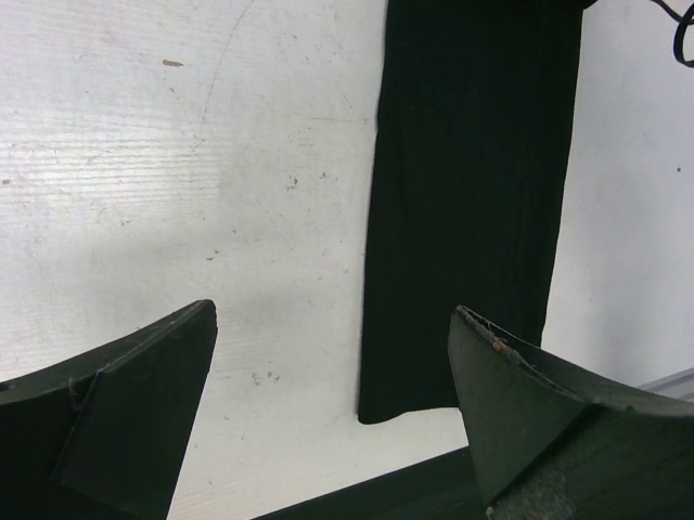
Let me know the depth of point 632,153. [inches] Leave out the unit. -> 19.5
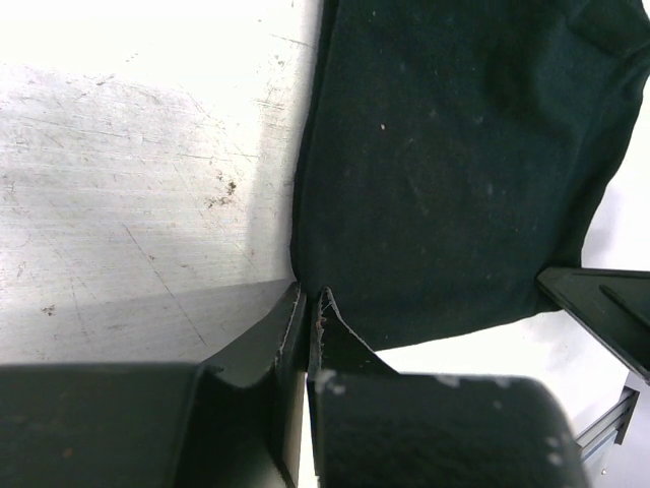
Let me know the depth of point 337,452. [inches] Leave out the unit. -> 1.1
